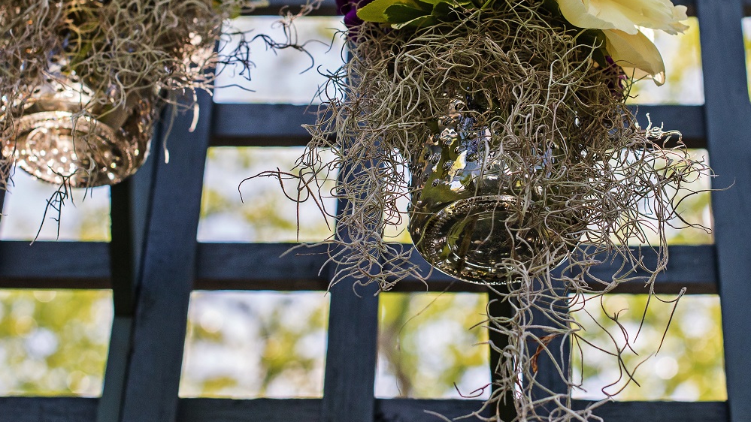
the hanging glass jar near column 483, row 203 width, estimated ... 3.3 in
